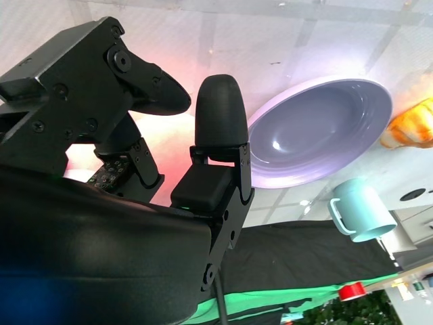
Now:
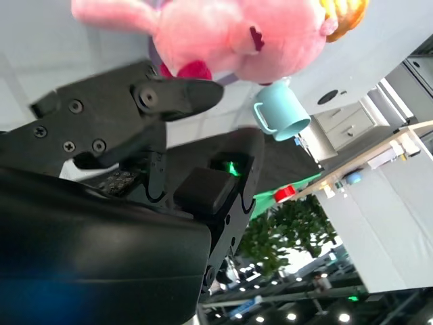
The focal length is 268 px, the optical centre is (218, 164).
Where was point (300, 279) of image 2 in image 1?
out of view
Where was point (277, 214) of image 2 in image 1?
[335, 305]
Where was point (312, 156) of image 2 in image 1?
[386, 250]
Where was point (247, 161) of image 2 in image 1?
moved
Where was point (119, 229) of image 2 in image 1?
on the gripper
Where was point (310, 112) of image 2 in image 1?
[390, 207]
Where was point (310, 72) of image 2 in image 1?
[395, 171]
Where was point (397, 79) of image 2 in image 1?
out of view
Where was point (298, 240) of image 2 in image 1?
out of view
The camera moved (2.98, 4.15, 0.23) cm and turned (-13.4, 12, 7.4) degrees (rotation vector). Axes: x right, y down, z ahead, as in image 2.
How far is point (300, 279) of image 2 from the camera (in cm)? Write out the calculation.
In image 1: out of view, so can't triangulate
Depth by eye ≈ 481.6 cm
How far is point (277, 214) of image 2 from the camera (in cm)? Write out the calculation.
In image 1: (335, 305)
Lens distortion: small
Without the rotation = (335, 305) rotated by (13.4, -12, -7.4) degrees = (277, 216)
Parallax in y = 216 - 214 = 2 px, too small to triangulate
Depth by eye ≈ 390.2 cm
